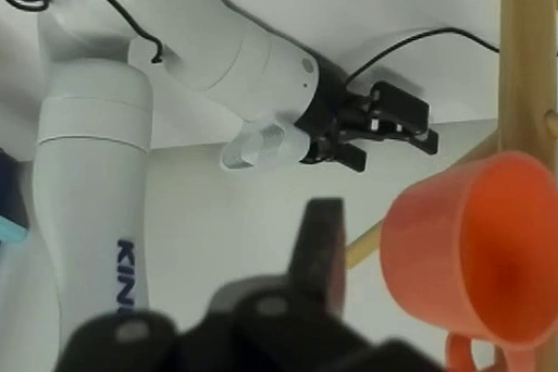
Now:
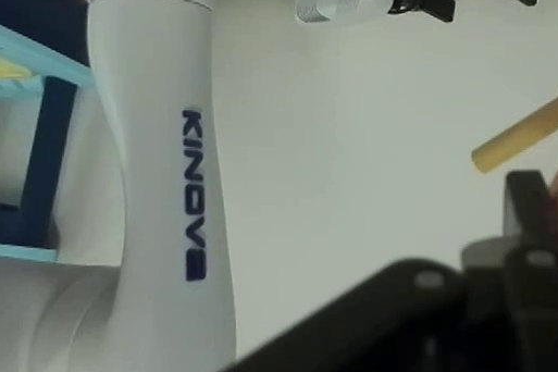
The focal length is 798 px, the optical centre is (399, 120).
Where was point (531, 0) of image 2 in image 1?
[432, 149]
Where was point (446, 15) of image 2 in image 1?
[358, 165]
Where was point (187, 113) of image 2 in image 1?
[122, 243]
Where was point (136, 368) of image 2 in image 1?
out of view
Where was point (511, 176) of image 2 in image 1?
moved
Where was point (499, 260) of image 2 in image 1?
on the gripper
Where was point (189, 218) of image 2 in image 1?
hidden
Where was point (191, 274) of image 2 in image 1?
out of view
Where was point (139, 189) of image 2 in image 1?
[75, 312]
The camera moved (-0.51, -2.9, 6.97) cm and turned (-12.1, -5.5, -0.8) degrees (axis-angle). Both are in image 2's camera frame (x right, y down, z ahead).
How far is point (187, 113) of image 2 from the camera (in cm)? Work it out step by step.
Match in image 1: (122, 243)
Lens distortion: small
With the camera's turn undone = (122, 243) rotated by (12.1, 5.5, 0.8) degrees = (207, 69)
Parallax in y = 69 − 113 = -44 px
Pixels from centre = 69 − 120 = -51 px
Depth = (focal length × move down − pixels from centre × move ahead) / parallax = (798 × (-2.9) − (-51) × 6.97) / (-44) = (-2314.2 − (-355.47)) / (-44) = -1958.73 / (-44) = 44.5 cm
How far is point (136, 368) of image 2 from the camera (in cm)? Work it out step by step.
Match in image 1: out of view, so can't triangulate
Depth ≈ 40.8 cm
